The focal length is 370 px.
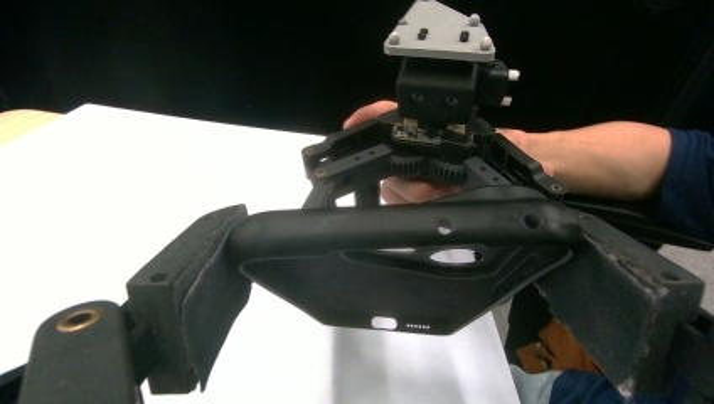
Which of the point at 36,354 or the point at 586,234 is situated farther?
the point at 586,234

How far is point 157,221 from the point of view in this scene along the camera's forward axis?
0.33m

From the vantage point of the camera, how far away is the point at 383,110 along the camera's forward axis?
0.820 ft

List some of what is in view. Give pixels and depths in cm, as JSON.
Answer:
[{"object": "case", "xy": [404, 270], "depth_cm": 10.1}]

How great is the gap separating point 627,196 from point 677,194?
0.133 feet

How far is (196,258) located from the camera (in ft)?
0.23

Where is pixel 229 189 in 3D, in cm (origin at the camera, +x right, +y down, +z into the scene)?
(-13.4, -1.3, 38.2)

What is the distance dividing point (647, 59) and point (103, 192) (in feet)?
2.80

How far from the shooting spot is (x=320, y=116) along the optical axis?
87.0cm

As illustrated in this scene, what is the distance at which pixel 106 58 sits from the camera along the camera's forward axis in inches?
34.36

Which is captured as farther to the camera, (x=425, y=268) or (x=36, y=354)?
(x=425, y=268)

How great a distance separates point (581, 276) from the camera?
3.19 inches

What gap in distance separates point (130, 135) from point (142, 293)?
1.517 feet

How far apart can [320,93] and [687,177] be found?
0.67m

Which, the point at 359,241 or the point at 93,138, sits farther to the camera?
the point at 93,138

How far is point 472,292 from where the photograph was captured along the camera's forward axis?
110 millimetres

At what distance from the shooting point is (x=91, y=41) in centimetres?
85.7

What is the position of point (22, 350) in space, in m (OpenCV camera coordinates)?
(-0.199, 0.089, 0.216)
